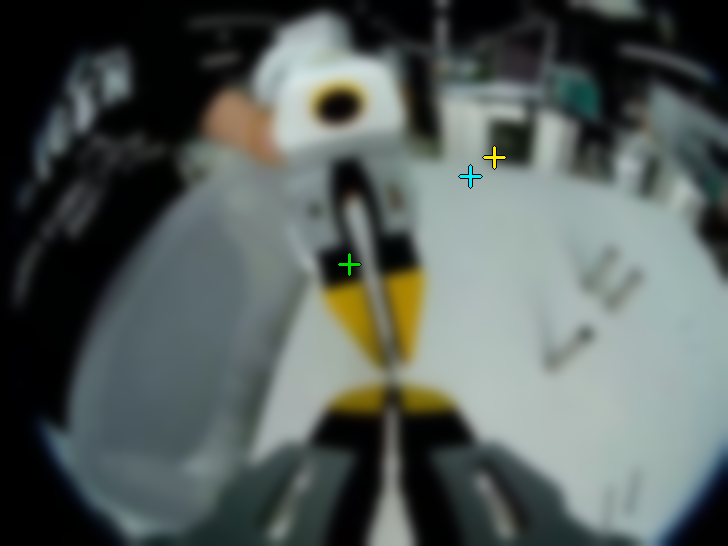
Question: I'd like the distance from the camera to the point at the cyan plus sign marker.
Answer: The scene depth at the point at the cyan plus sign marker is 41.0 centimetres.

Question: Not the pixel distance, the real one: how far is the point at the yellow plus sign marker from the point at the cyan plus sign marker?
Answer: A straight line from the point at the yellow plus sign marker to the point at the cyan plus sign marker would be 208.0 centimetres long.

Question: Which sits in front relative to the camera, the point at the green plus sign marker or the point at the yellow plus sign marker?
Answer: Of the two, the point at the green plus sign marker and the point at the yellow plus sign marker, the one nearest the camera is the point at the green plus sign marker.

